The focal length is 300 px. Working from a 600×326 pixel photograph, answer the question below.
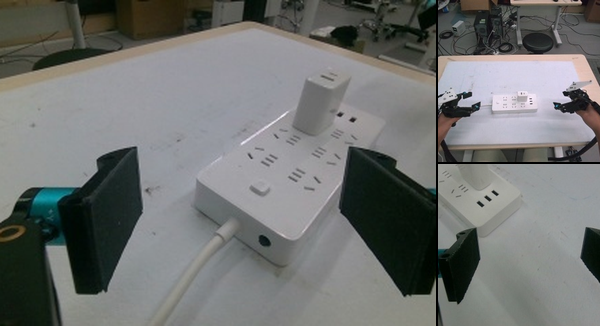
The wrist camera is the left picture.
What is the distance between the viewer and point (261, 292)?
183 mm

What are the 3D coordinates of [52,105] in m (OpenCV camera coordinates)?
(-0.192, -0.067, 0.337)

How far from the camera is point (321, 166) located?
9.52 inches

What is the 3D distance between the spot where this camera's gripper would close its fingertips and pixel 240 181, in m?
0.106

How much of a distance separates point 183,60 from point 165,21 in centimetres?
315.4

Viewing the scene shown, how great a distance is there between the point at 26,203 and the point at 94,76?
37.3 cm

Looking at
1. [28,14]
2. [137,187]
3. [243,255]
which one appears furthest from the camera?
[28,14]

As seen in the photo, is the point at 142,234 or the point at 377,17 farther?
the point at 377,17

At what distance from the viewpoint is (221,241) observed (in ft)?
0.637

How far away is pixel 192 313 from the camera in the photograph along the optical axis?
169mm

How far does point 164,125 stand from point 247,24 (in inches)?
21.02

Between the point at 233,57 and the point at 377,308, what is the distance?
442 mm

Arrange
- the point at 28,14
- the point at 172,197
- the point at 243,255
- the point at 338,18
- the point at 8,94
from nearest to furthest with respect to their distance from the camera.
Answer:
the point at 243,255, the point at 172,197, the point at 8,94, the point at 28,14, the point at 338,18

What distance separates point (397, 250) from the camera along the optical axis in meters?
0.078

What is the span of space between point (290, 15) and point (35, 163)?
3930mm

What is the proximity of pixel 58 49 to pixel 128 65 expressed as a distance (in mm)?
2517

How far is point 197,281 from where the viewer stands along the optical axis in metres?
0.186

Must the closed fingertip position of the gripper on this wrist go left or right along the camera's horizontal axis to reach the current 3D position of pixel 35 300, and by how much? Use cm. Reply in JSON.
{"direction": "left", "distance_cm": 3.9}

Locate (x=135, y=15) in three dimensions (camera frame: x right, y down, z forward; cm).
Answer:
(-83.4, -149.5, 294.9)

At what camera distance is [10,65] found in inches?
84.60

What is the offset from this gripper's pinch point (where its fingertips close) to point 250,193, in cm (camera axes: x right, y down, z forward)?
(1.3, 1.5, 9.6)

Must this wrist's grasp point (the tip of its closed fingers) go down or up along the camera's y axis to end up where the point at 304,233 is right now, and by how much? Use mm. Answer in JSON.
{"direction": "down", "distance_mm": 38}

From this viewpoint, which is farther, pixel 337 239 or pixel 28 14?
pixel 28 14

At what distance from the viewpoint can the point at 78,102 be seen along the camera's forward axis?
34.6 cm

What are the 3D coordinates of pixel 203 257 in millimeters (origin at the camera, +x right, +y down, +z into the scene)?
(-9, 59, 183)

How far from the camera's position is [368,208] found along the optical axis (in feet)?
0.299

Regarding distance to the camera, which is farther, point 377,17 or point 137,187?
point 377,17
